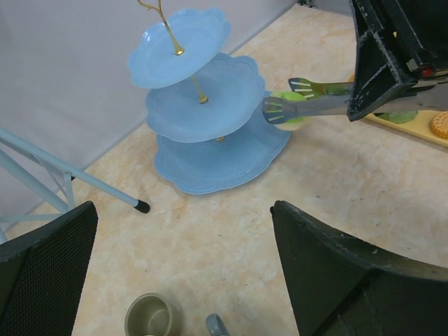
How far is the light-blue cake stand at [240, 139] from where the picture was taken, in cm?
56.0 centimetres.
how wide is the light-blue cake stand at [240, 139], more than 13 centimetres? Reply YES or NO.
YES.
